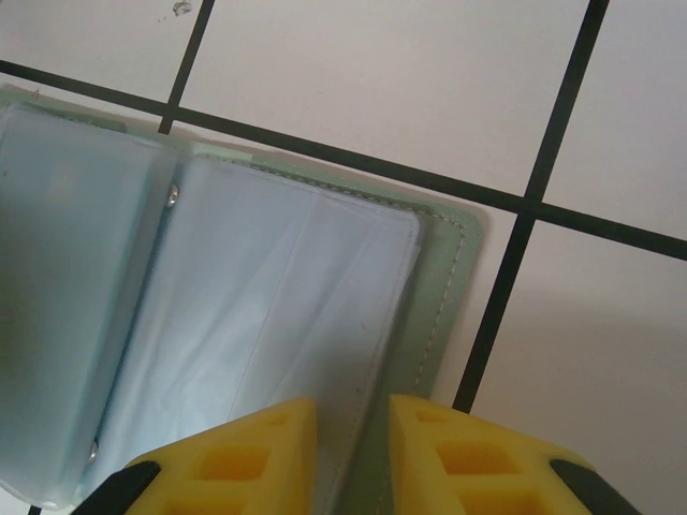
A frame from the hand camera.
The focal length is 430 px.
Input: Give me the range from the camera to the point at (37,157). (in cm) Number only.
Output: 12.1
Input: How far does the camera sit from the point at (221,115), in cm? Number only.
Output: 11.6
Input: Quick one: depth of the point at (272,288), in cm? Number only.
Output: 10.1
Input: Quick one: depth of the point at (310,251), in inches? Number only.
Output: 3.9
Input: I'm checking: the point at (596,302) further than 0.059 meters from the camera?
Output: Yes.
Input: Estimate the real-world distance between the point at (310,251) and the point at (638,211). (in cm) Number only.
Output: 7.1
